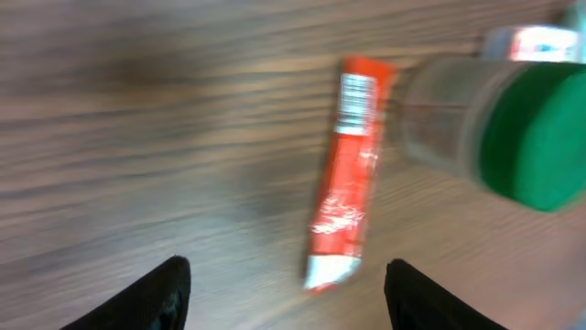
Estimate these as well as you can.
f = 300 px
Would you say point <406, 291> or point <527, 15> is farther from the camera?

point <527, 15>

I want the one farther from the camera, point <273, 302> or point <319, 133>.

point <273, 302>

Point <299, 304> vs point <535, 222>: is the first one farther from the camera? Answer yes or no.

no

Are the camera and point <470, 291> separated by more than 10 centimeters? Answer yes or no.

yes

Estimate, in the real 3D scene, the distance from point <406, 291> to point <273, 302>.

15 centimeters

